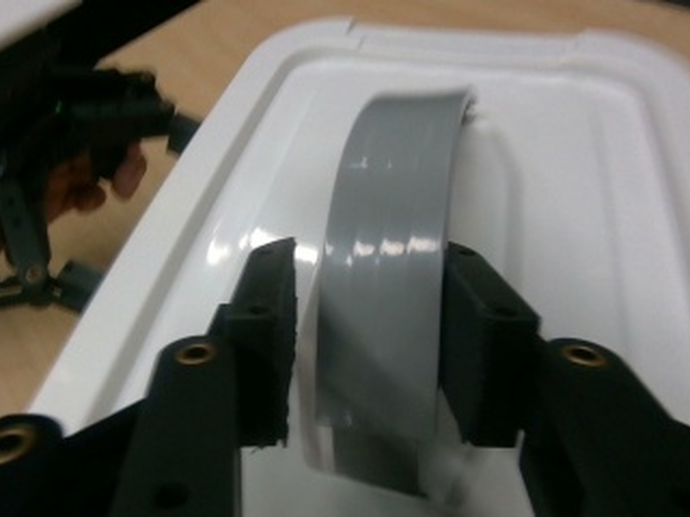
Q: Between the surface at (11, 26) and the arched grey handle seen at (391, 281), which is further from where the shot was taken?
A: the surface at (11, 26)
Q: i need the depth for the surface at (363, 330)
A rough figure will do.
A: around 10 centimetres
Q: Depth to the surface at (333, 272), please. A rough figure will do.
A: around 11 centimetres
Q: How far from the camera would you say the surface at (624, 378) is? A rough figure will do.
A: around 7 centimetres
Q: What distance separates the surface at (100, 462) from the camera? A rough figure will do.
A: around 6 centimetres
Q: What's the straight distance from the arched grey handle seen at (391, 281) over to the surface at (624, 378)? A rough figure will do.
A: around 4 centimetres
